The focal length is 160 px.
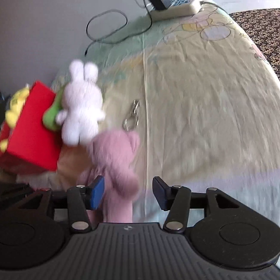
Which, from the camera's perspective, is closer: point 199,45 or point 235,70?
point 235,70

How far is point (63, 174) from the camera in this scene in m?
0.301

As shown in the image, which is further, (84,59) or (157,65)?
(84,59)

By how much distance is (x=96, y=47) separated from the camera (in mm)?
551

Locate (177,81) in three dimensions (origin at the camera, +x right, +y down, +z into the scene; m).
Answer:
(0.062, -0.095, 0.244)

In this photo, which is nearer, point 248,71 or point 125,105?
point 248,71

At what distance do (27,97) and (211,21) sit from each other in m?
0.456

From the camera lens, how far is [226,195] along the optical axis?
78 millimetres

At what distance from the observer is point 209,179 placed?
0.518ft

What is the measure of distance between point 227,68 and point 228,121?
9.4 centimetres

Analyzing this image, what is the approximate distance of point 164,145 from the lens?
209 millimetres

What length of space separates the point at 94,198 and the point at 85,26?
696 millimetres

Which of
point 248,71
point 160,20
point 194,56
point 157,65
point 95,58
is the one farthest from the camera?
point 95,58

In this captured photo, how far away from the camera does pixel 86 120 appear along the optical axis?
10.56 inches

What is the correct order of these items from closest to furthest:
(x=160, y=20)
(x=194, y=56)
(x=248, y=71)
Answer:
(x=248, y=71) < (x=194, y=56) < (x=160, y=20)

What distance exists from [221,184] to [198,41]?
264 millimetres

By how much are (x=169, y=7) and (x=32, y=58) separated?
744 millimetres

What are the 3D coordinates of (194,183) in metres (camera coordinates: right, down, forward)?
(0.061, 0.049, 0.165)

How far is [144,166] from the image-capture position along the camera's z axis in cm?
21.3

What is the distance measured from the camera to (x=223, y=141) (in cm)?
16.7

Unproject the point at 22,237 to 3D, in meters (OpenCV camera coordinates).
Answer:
(-0.043, 0.037, 0.038)

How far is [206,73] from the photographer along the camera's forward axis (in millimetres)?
217

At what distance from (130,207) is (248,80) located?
22.0cm
